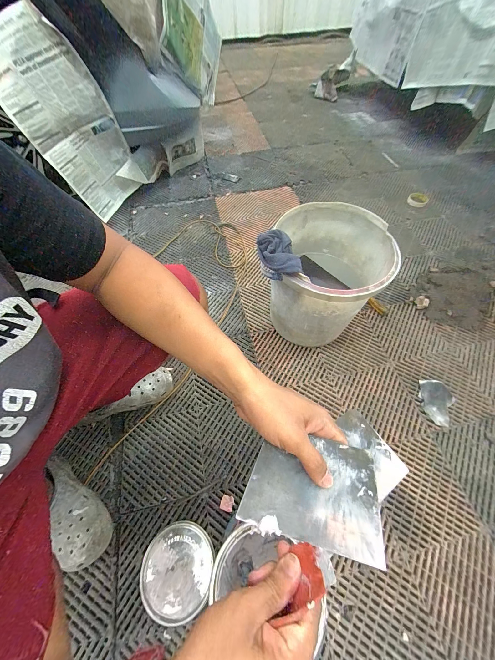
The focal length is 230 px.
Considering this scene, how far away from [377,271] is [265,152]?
4.077 ft

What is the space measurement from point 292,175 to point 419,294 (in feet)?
3.036

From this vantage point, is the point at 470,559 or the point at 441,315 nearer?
the point at 470,559

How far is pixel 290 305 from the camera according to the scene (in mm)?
596

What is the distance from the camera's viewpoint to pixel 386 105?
147.9 centimetres

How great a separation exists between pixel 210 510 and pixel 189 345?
0.489 m

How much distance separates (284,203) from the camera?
111.0cm

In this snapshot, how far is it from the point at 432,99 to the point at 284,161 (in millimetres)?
782

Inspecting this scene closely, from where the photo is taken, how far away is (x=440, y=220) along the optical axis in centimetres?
103.3

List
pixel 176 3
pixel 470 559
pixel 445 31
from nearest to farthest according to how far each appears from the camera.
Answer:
1. pixel 470 559
2. pixel 176 3
3. pixel 445 31

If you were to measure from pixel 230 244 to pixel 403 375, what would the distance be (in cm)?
80.8

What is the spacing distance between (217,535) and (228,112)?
2.342m

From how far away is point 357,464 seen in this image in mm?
248

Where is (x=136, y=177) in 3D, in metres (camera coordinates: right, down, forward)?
(-0.509, -0.700, 1.047)

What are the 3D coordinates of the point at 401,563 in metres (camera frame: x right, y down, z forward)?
(0.325, 0.492, 0.482)

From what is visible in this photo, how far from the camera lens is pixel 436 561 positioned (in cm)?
48.3

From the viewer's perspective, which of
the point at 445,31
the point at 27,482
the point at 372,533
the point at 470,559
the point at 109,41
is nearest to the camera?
the point at 372,533

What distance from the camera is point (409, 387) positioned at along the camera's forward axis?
669 millimetres

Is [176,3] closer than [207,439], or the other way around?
[207,439]

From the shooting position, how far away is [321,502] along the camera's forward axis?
240 mm

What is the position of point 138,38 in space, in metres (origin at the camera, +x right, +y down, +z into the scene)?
(-0.345, -0.919, 0.722)

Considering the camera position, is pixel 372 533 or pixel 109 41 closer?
pixel 372 533

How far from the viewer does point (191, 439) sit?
24.40 inches
